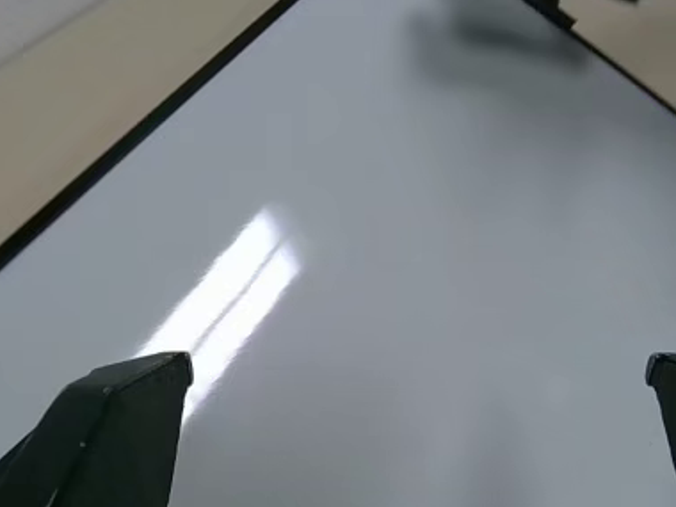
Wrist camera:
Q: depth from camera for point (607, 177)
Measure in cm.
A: 27.0
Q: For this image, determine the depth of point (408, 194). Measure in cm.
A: 23.0
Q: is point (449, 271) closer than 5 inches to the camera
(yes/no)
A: no
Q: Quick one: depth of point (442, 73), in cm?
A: 26.4
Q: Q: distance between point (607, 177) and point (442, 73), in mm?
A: 75
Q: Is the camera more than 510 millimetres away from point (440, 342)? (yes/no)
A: no
